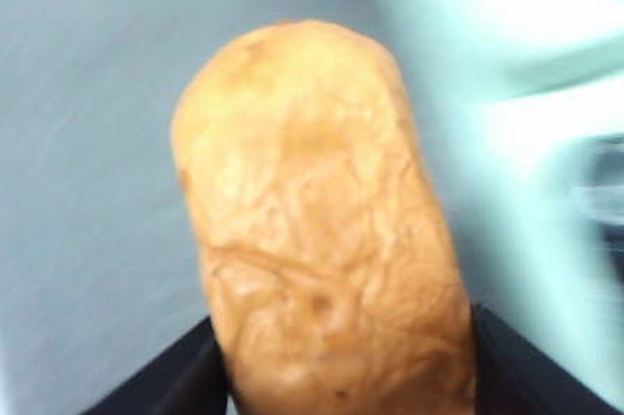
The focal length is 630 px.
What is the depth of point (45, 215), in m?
0.28
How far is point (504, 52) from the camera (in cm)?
22.4
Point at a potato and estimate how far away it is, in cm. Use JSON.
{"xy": [333, 291], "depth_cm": 10.5}
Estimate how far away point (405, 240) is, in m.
0.11
